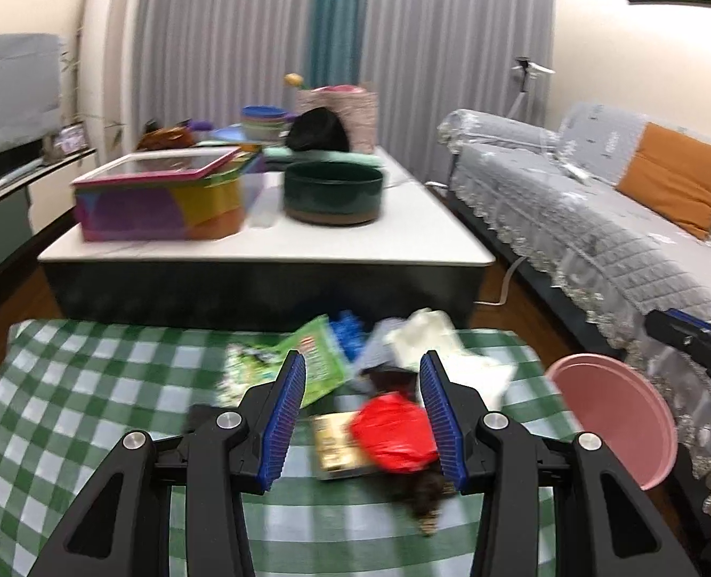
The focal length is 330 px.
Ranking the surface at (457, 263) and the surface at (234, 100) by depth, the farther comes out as the surface at (234, 100).
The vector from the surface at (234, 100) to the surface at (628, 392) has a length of 231.4 centimetres.
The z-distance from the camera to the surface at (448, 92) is 187.5 centimetres.
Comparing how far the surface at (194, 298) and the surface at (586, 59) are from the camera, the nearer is the surface at (194, 298).
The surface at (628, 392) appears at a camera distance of 37.3 centimetres.
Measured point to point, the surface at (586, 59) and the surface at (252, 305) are 232.5 centimetres apart.
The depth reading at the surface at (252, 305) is 35.0 centimetres.
